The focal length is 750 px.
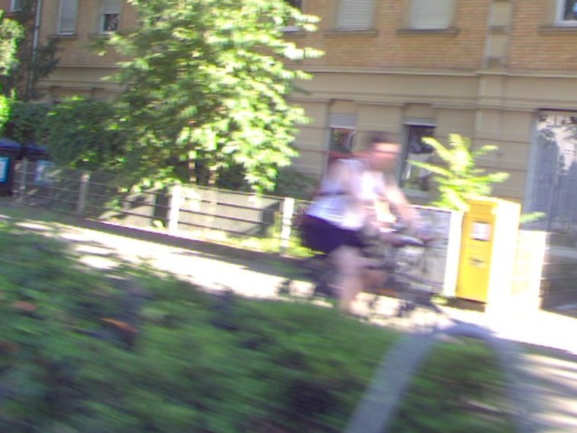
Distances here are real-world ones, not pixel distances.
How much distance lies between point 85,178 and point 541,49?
368 inches

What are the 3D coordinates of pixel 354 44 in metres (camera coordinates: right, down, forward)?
(1.65, -4.06, 18.47)

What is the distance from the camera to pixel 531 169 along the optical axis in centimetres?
1536

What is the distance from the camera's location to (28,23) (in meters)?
23.8

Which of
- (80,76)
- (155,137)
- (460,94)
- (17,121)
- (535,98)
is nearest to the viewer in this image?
(155,137)

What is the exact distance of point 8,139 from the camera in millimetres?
21182

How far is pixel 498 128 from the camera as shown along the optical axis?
15.6 meters

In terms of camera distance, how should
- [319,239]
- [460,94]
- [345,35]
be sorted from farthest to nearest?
[345,35]
[460,94]
[319,239]

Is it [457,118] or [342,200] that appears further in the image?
[457,118]

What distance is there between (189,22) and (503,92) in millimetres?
6779

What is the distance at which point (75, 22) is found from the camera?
84.8ft

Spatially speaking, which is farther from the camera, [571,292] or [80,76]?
[80,76]

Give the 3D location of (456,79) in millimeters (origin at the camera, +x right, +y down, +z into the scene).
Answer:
(3797, -2951, 16526)

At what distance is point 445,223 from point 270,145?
4.62m

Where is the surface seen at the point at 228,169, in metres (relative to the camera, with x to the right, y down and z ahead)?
(-1.16, -0.92, 15.52)

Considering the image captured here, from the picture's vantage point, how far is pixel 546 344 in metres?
7.27

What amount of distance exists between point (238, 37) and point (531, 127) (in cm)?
674

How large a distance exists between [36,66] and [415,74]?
40.8 feet

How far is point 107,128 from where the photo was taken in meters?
15.5

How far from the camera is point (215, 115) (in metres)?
13.0

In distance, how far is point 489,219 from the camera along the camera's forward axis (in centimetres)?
887

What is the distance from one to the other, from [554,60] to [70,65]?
54.9 ft

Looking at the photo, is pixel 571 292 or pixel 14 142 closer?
pixel 571 292
